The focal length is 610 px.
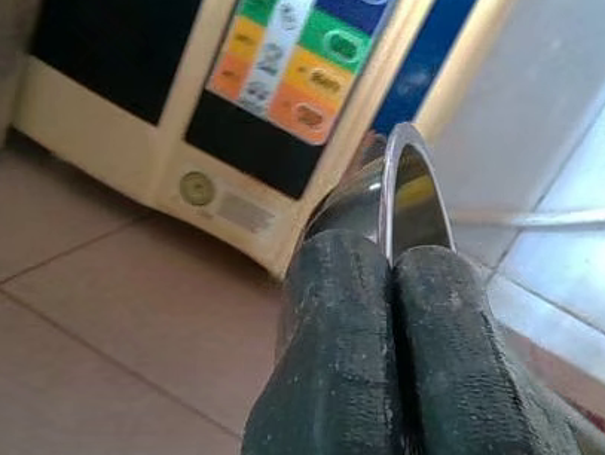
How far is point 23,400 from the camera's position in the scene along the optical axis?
0.217 meters

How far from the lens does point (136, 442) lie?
0.221 m

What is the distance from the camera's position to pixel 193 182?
335 millimetres

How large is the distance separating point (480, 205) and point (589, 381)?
0.168m

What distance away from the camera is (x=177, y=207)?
34.2 centimetres

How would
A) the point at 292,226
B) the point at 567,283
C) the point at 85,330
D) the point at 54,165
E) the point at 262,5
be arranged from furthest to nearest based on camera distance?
the point at 567,283 → the point at 54,165 → the point at 292,226 → the point at 262,5 → the point at 85,330

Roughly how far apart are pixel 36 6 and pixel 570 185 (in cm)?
37.2

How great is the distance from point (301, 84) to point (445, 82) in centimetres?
7.2

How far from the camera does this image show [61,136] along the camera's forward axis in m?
0.348

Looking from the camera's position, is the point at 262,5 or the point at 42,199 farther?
the point at 42,199

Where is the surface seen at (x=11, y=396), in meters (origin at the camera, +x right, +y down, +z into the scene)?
(-0.104, 0.060, 0.217)

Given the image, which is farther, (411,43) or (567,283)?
(567,283)

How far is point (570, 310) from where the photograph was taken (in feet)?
1.539

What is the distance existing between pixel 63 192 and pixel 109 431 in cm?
18.2

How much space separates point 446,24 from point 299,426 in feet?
0.851

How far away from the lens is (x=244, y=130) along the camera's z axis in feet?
1.044

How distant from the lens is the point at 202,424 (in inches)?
9.66

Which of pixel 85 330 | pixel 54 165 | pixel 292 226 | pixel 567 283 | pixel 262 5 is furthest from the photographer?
pixel 567 283

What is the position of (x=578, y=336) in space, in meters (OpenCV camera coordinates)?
(0.226, 0.090, 0.472)

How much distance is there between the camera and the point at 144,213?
1.248 feet

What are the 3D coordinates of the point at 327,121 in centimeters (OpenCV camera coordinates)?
(1.2, -5.4, 30.7)

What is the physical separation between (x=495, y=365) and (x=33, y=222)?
0.304m

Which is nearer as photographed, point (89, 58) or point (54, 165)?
point (89, 58)
